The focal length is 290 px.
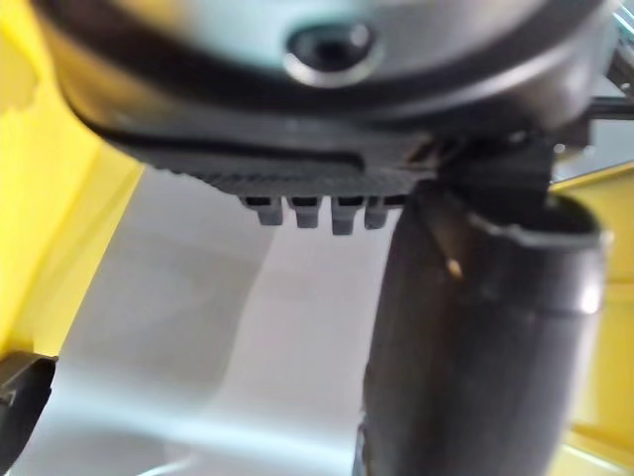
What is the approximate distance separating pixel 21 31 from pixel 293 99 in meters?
0.259

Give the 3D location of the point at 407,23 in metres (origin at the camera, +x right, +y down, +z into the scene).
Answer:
(0.011, -0.032, 0.041)

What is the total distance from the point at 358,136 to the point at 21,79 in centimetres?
27.7

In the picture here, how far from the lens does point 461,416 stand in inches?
1.89

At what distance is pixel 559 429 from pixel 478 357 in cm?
1.6

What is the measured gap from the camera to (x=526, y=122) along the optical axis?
5.2 centimetres

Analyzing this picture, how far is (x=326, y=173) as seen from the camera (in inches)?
2.44

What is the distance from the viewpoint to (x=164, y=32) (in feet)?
0.133

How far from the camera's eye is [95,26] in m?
0.041

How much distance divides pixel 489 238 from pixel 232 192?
0.062 meters

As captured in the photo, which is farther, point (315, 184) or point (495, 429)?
point (315, 184)

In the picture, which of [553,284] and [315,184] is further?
[315,184]

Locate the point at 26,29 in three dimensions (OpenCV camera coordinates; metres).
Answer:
(-0.196, -0.145, 0.180)

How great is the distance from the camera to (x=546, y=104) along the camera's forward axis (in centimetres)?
5.0

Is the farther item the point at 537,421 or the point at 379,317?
the point at 379,317

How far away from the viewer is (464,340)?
47 mm

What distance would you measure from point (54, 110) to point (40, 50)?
0.054 m

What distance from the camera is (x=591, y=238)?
0.132ft

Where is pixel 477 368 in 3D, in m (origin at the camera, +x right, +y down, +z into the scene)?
(0.023, 0.018, 0.047)

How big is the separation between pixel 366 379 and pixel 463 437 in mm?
25

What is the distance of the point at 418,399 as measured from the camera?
5.3cm
